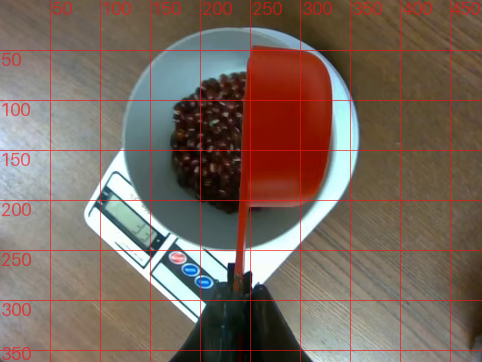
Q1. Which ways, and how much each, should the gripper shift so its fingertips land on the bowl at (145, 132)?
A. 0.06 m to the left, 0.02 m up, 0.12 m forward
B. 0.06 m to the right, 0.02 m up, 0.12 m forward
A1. A. 0.06 m to the left, 0.02 m up, 0.12 m forward

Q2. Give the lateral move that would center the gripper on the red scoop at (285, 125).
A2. 0.01 m to the right

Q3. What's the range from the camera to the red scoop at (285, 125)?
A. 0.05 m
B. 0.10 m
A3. B. 0.10 m

